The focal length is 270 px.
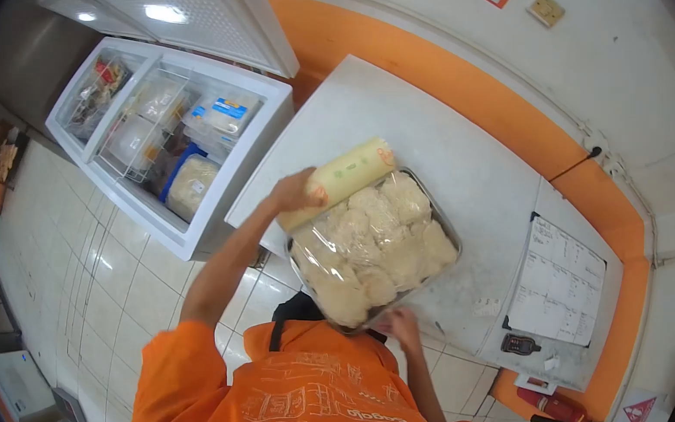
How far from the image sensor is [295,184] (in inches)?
22.57

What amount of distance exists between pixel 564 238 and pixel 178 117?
1.646 meters

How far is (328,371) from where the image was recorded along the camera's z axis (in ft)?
1.076

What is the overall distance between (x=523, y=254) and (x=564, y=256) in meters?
0.243

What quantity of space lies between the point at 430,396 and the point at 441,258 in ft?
1.111

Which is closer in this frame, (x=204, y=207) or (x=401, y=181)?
(x=401, y=181)

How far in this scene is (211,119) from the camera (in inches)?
31.84

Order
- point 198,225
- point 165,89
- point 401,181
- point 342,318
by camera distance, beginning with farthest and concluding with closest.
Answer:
point 165,89, point 198,225, point 401,181, point 342,318

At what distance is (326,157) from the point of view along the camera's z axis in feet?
2.397

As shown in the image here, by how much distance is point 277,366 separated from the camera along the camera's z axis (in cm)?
35.1

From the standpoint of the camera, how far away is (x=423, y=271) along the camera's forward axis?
0.606 meters

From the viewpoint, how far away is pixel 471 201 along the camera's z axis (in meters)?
0.730

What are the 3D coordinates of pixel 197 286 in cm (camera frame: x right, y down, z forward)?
(-21.8, 11.7, 36.0)

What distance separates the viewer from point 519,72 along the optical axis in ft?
1.901

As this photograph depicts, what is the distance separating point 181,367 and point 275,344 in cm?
27.5

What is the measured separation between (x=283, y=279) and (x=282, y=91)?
1018mm

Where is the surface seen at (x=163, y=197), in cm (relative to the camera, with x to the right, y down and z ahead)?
(-82.7, -6.4, 106.2)

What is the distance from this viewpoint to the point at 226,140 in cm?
92.0

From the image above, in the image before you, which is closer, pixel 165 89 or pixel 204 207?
pixel 204 207

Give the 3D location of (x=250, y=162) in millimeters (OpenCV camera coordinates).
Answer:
(-275, -150, 794)

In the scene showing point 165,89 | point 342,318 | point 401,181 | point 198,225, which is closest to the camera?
point 342,318

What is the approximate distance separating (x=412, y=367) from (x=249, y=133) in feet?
2.604

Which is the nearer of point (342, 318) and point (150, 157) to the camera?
point (342, 318)
